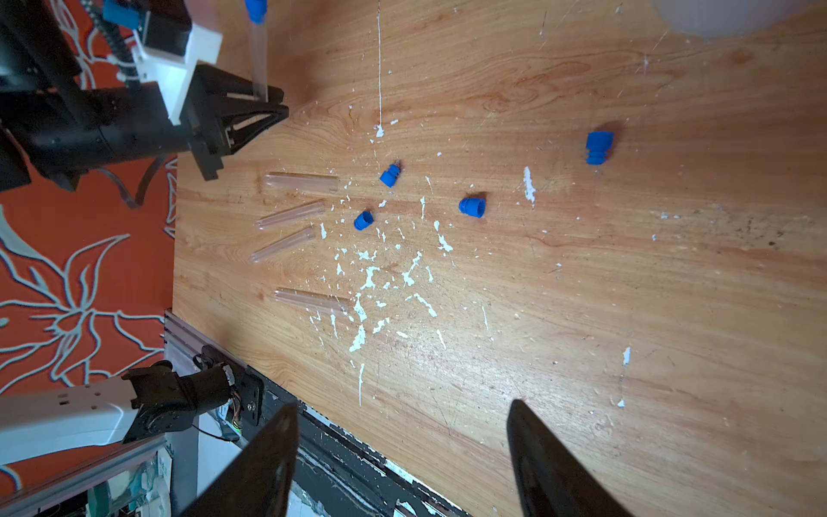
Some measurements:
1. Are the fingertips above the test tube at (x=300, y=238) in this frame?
No
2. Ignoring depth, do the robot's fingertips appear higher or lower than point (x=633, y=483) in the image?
Higher
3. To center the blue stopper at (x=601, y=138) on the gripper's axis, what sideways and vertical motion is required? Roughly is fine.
Right by 14 cm; up by 6 cm
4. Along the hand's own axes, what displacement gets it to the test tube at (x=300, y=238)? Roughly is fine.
Left by 15 cm; down by 8 cm; forward by 31 cm
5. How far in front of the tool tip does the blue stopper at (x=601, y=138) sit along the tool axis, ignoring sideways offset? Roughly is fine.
About 16 cm
